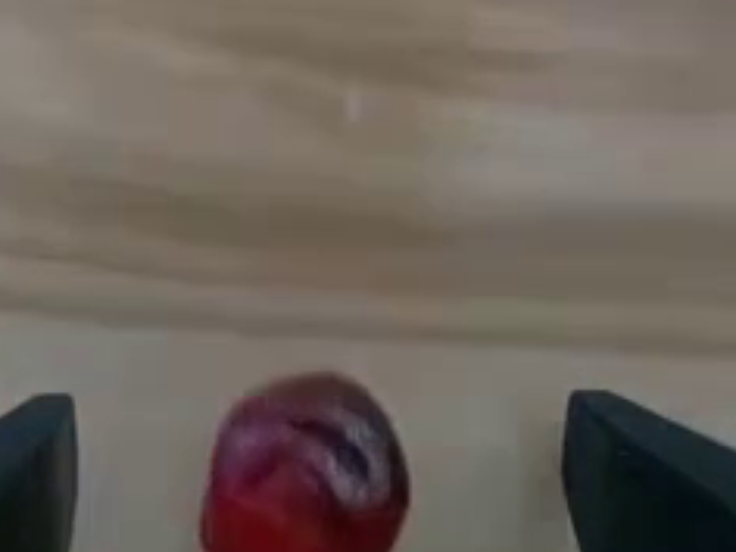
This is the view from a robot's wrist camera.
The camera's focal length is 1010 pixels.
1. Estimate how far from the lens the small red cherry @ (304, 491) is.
Approx. 10.1 centimetres.
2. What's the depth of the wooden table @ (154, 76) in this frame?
Approx. 10.6 centimetres.
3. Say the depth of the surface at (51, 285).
Approx. 11.0 centimetres.
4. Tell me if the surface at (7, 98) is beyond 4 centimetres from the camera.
Yes.
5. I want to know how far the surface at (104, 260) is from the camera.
Approx. 10.9 centimetres.
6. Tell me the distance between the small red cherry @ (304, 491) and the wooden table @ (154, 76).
Approx. 4.6 centimetres.
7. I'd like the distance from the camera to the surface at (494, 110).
Approx. 11.0 centimetres.
